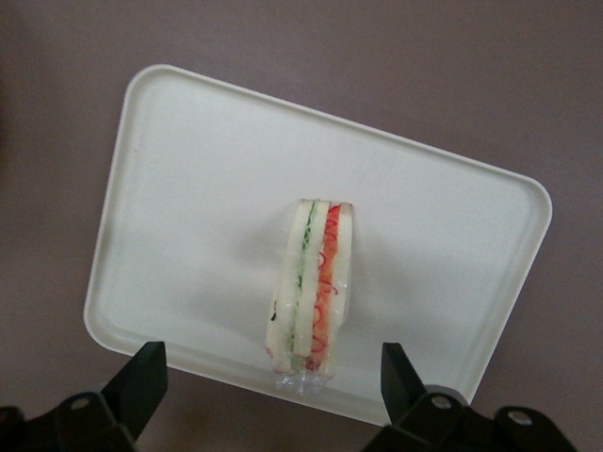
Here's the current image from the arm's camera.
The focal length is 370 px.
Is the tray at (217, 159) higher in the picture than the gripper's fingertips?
Yes.

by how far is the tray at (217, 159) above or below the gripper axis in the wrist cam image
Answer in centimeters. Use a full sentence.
Looking through the wrist camera, the vertical separation between the gripper's forward line and the tray is 8.8 centimeters up.

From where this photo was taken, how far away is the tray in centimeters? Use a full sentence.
The camera sees the tray at a depth of 32.2 centimeters.

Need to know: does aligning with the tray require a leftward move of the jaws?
Yes

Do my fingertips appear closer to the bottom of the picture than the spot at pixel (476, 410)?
No.

